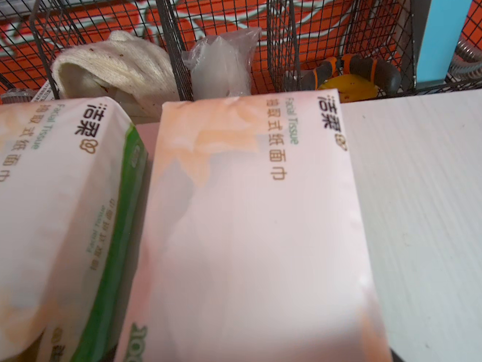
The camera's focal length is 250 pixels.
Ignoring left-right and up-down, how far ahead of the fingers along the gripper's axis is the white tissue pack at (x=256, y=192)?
about 1.1 cm
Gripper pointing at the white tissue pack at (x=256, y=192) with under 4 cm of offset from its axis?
no
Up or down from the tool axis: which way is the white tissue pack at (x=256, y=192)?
up
